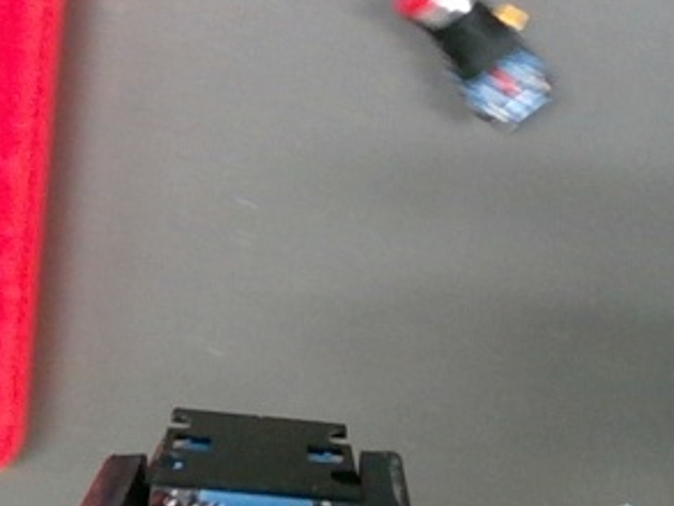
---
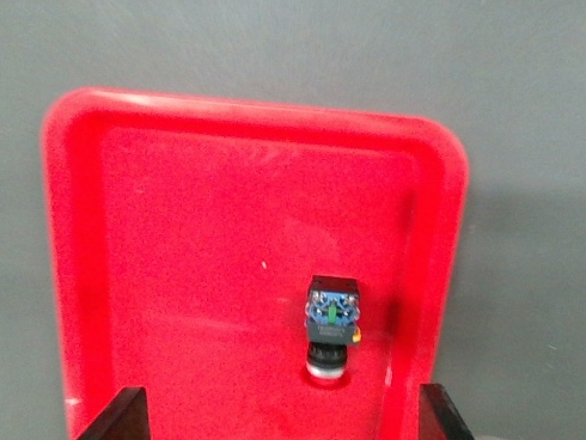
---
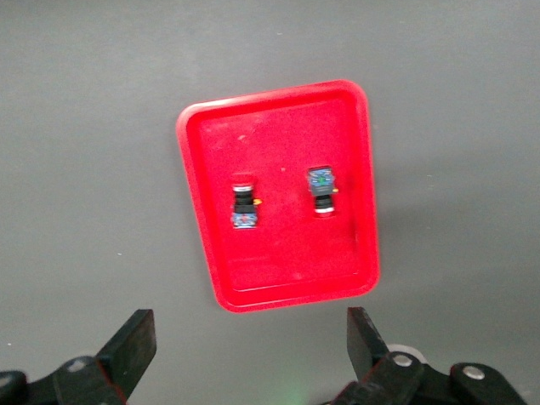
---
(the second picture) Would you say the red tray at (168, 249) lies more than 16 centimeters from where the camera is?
yes
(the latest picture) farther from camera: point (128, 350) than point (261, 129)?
no
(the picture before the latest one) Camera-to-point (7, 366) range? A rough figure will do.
Relative to the camera, point (7, 366) sits at a depth of 38 centimeters.
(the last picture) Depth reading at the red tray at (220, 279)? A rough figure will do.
The red tray at (220, 279) appears at a camera distance of 53 centimeters.
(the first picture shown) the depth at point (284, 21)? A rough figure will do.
Measured from the camera, point (284, 21) is 42 centimeters away.
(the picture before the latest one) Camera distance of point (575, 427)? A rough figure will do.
From the look of it, point (575, 427) is 35 centimeters from the camera.
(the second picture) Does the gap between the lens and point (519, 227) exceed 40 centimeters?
no
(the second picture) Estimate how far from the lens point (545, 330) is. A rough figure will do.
From the lens, point (545, 330) is about 33 centimeters away.
